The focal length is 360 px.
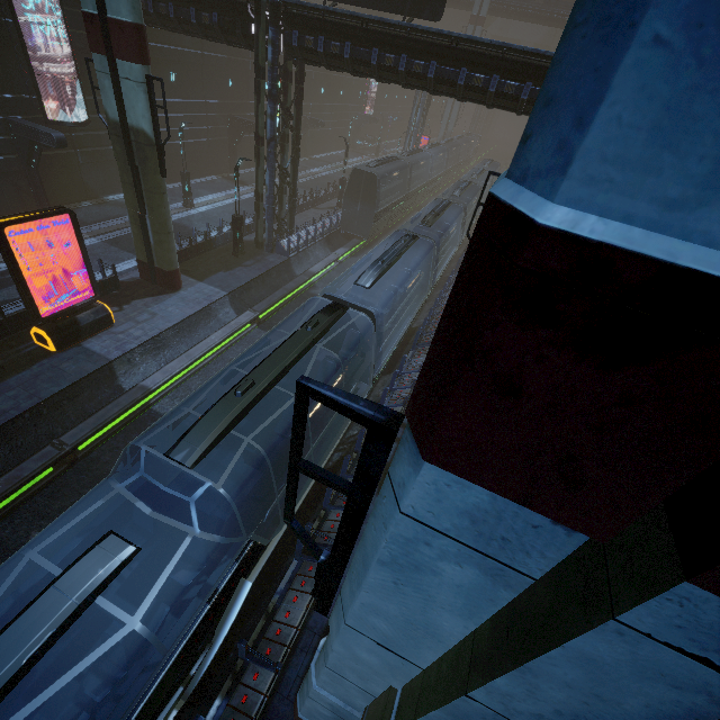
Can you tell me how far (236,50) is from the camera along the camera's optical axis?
31.3 m

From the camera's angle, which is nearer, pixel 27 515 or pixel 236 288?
pixel 27 515

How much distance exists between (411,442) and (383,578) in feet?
4.17

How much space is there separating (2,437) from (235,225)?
48.9ft

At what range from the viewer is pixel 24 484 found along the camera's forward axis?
10.4m

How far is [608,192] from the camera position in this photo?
917 millimetres

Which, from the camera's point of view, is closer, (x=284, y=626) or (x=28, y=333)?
(x=284, y=626)

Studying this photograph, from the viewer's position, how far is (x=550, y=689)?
240 cm

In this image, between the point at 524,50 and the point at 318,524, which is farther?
the point at 524,50

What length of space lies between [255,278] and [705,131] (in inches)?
860

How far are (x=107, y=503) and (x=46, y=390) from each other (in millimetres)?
8425

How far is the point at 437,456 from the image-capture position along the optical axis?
1613mm

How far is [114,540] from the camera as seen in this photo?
17.6 feet

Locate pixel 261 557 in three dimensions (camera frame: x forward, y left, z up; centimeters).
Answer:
(793, 217, -435)

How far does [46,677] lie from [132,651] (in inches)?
43.7

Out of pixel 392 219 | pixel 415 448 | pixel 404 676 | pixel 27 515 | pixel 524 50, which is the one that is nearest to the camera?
pixel 415 448

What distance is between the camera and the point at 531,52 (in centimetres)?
1427

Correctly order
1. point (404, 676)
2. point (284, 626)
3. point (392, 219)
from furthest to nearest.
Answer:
1. point (392, 219)
2. point (284, 626)
3. point (404, 676)

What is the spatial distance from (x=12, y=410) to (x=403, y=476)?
15.0m

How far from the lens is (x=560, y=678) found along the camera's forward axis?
2.28 m

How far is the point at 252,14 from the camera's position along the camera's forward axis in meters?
16.9

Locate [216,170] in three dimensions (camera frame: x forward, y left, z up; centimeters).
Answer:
(3466, 1381, 1825)

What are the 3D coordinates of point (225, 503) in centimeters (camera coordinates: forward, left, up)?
(729, 272, -290)
